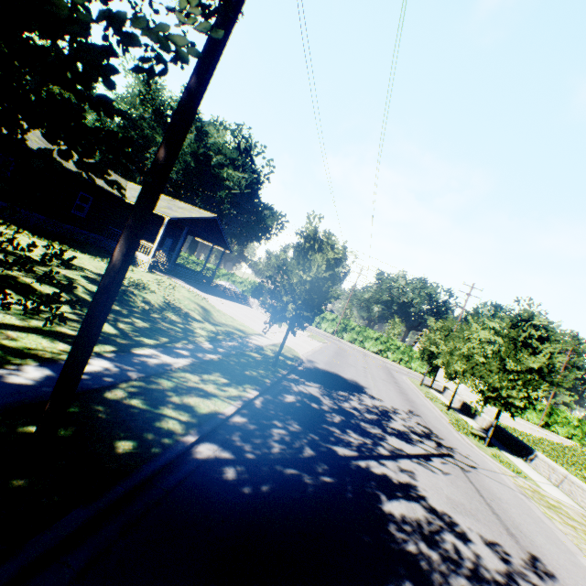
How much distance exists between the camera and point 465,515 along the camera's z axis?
680cm

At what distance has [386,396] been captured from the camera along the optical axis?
17.0 m

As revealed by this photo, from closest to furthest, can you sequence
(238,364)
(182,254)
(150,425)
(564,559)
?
1. (150,425)
2. (564,559)
3. (238,364)
4. (182,254)

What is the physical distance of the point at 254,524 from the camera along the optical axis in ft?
13.3

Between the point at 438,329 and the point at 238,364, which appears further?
the point at 438,329

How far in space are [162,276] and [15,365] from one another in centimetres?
1617

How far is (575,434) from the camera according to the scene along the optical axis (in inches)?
1598

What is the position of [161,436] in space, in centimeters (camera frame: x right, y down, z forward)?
(-220, 240, 491)

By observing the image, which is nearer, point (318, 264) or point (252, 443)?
point (252, 443)

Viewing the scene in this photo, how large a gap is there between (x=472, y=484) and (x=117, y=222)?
27.5m

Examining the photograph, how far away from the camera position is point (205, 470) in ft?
15.5

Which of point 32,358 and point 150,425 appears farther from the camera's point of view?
point 32,358

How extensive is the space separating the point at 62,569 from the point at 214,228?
27689 mm

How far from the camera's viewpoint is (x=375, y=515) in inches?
212

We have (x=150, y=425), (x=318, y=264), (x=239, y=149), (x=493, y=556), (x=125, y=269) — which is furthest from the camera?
(x=239, y=149)

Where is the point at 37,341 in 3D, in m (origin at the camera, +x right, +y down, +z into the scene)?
(-5.59, 1.07, 6.40)

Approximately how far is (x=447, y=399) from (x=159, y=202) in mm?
30824

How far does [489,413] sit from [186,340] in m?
29.9

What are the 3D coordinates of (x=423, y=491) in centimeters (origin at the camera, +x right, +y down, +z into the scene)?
(319, 484, 715)

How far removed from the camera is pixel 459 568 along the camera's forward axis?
16.2 ft

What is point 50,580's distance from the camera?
2570mm

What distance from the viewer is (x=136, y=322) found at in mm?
10570

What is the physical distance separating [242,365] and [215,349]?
4.64ft
